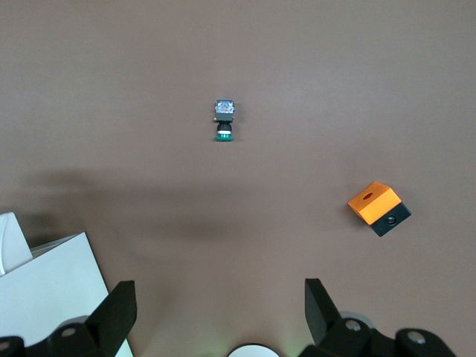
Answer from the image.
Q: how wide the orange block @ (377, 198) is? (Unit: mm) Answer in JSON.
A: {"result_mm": 73}
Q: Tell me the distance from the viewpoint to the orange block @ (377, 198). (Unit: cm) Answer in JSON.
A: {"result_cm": 51.9}
